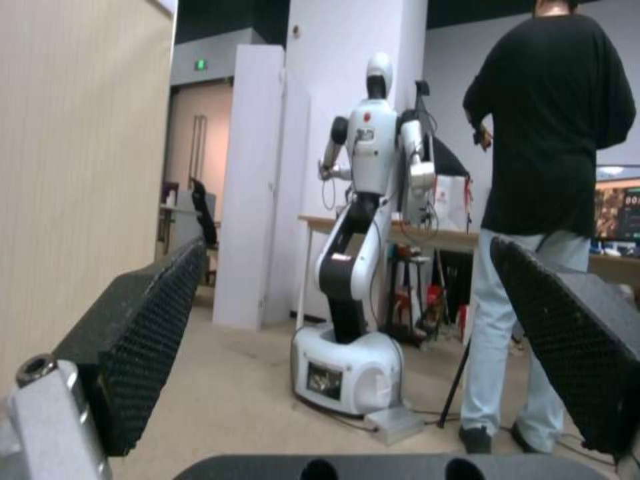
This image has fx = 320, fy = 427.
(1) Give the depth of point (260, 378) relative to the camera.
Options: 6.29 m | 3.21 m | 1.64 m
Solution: 1.64 m
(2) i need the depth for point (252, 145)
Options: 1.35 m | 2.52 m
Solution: 2.52 m
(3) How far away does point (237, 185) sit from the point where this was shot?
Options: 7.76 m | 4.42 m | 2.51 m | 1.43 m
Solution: 2.51 m
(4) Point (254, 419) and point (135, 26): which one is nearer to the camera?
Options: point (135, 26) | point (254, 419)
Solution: point (254, 419)
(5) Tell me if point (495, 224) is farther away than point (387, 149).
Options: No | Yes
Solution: No
